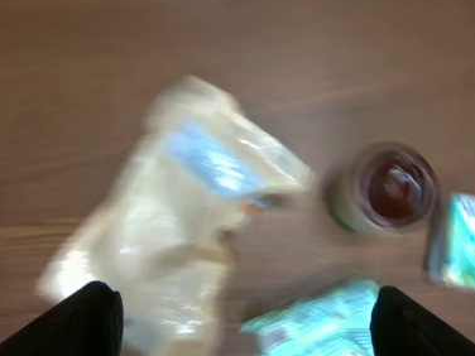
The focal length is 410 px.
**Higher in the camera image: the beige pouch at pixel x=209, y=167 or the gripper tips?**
The beige pouch at pixel x=209, y=167.

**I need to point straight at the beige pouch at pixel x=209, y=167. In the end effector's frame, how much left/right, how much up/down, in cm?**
Left: 2.6 centimetres / down: 7.4 centimetres.

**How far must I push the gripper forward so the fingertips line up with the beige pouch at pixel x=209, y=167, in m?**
Around 0.215 metres.

